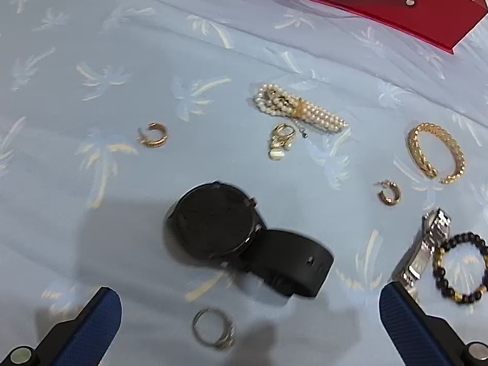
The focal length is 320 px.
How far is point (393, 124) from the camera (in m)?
0.24
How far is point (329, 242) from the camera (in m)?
0.19
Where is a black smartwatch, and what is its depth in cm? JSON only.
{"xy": [214, 223], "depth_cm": 16.5}
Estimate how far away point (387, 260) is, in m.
0.19
